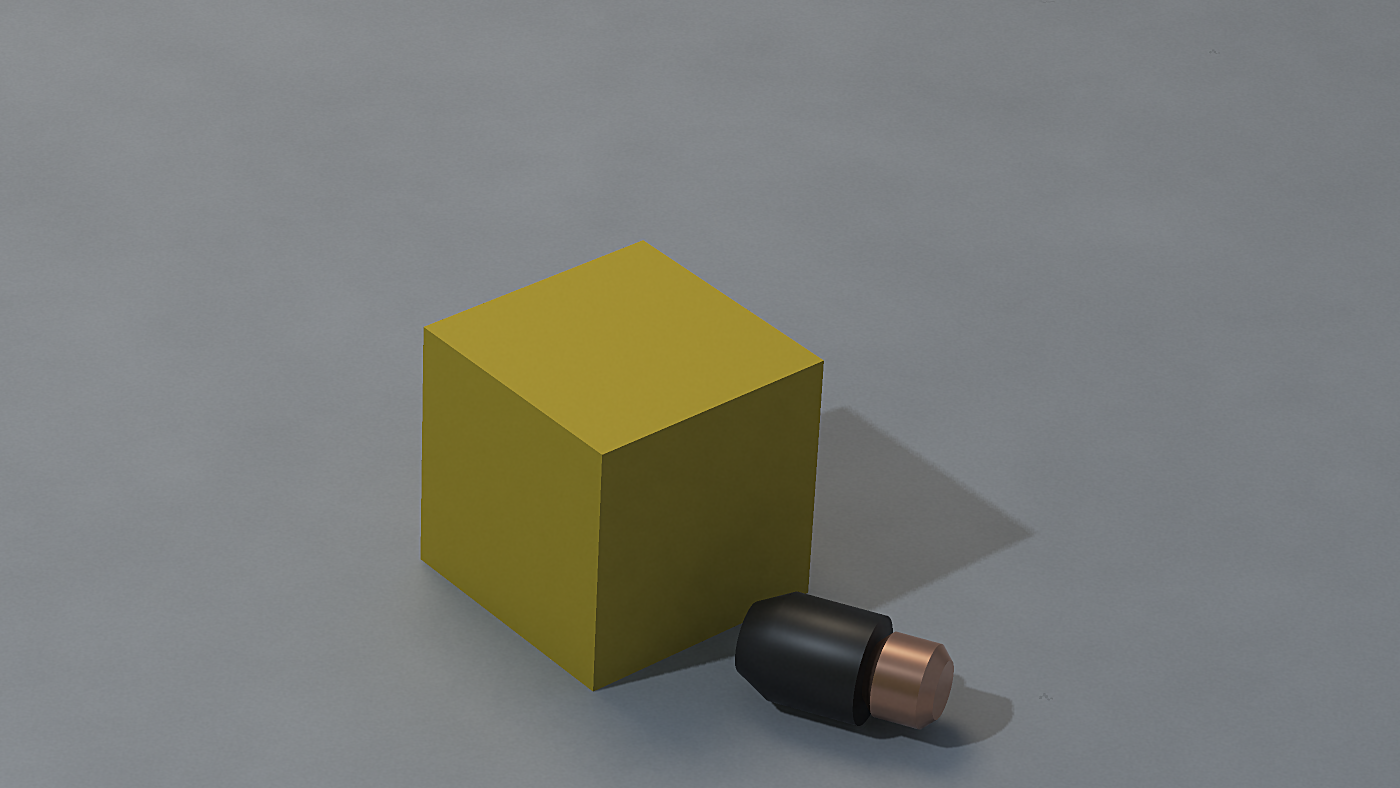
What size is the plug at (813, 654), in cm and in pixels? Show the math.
Physical span ≈ 4.1 cm
Edges: (739, 635), (949, 691)
Span in the image = sqrt((949 - 739)^2 + (691 - 635)^2) = 217 px
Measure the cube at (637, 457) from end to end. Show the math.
Physical span ≈ 8.8 cm
Edges: (421, 543), (821, 385)
Span in the image = sqrt((821 - 421)^2 + (543 - 385)^2) = 430 px
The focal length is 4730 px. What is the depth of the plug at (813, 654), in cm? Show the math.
Depth = focal length * physical span / span in the image = 4730 * 4.1 / 217 = 89.4 cm
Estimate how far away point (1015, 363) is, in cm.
99.7
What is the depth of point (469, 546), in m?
0.912
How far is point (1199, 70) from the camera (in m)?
1.107
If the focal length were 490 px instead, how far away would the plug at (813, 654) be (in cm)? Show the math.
Depth = focal length * physical span / span in the image = 490 * 4.1 / 217 = 9.3 cm
